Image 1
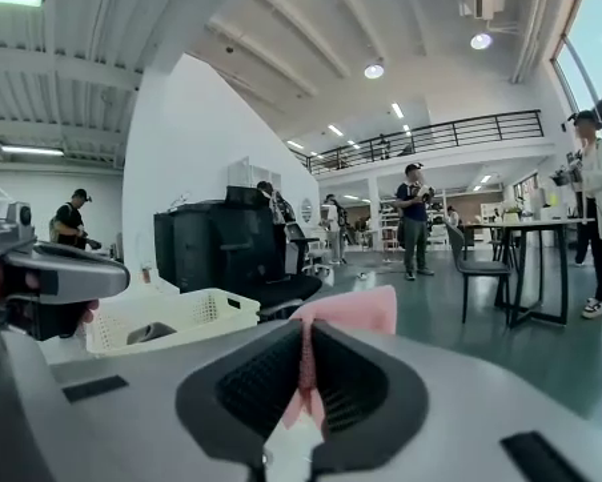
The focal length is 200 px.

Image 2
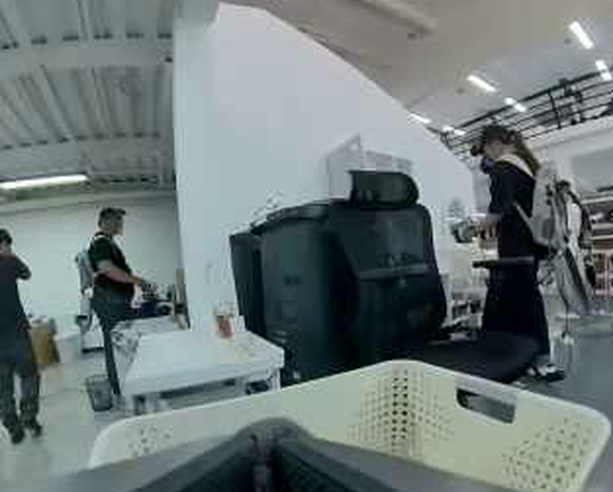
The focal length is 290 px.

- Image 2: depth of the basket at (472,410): 27 centimeters
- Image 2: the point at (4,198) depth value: 325 centimeters
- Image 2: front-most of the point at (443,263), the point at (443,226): the point at (443,263)
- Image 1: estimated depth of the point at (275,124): 708 centimeters
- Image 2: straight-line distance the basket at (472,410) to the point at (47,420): 289 centimeters
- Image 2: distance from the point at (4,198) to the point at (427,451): 572 centimeters
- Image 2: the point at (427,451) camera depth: 30 centimeters
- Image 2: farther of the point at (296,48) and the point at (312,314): the point at (296,48)
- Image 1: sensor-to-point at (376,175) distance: 541 centimeters
